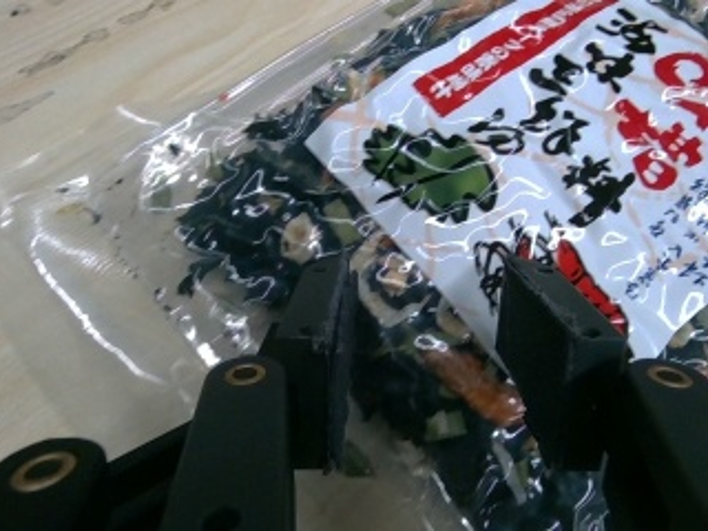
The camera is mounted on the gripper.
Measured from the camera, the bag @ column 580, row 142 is 12.7 centimeters away.
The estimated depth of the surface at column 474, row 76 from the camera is 13.7 centimeters.
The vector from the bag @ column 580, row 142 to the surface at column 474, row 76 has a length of 3.6 centimeters.
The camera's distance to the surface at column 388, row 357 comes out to 11.3 centimeters.
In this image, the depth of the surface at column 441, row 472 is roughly 10.7 centimeters.
